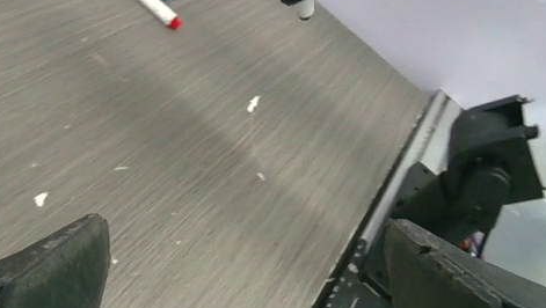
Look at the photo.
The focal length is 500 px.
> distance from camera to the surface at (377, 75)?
The surface at (377, 75) lies at roughly 67.4 cm from the camera.
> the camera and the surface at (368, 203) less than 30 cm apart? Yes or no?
No
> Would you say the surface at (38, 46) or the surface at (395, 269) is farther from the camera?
Comparing the surface at (395, 269) and the surface at (38, 46), the more distant object is the surface at (38, 46).
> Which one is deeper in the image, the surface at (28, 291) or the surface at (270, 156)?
In this photo, of the surface at (270, 156) and the surface at (28, 291), the more distant one is the surface at (270, 156).
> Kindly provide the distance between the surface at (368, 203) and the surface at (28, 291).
Taking depth into account, the surface at (368, 203) and the surface at (28, 291) are 42.4 cm apart.
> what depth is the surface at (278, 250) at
Measured from the camera, the surface at (278, 250) is 39.7 cm away.
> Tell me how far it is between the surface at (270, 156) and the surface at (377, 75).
The Euclidean distance from the surface at (270, 156) to the surface at (377, 75) measures 27.5 cm.
